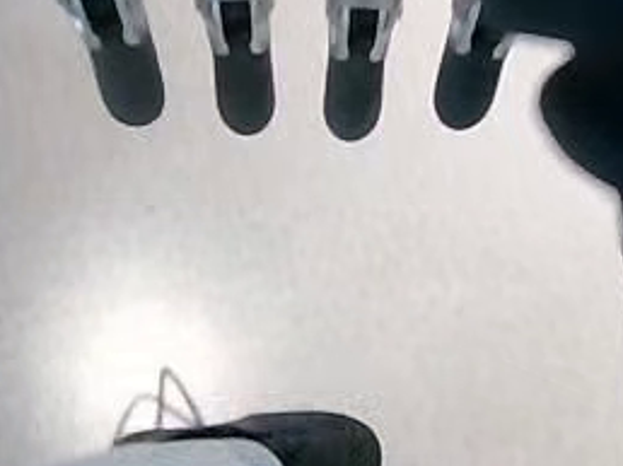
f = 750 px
- Could you check which is nearer to the camera, the point at (252, 247) or the point at (363, 90)? Tell me briefly.
- Pretty sure it's the point at (363, 90).
- Give the depth of the point at (353, 39) relative to the camera. Tell me briefly.
- Close to 7.1 in.
- Which is the more faraway one, the point at (585, 129) or the point at (1, 189)? Tell me briefly.
- The point at (1, 189).
- Which one's further back, the point at (257, 39) or the point at (206, 249)? Tell me briefly.
- The point at (206, 249) lies farther out.
- Now find how far the point at (1, 189) is from the point at (206, 249). Tell me briefly.
- The distance is about 6.0 in.
- Give the 3D distance separating the point at (585, 129) and the point at (353, 39). Tell me briefly.
- ~4.6 in
- Any idea how far the point at (363, 90) is from the point at (257, 39)? Tell me briefly.
- Straight line: 1.2 in.
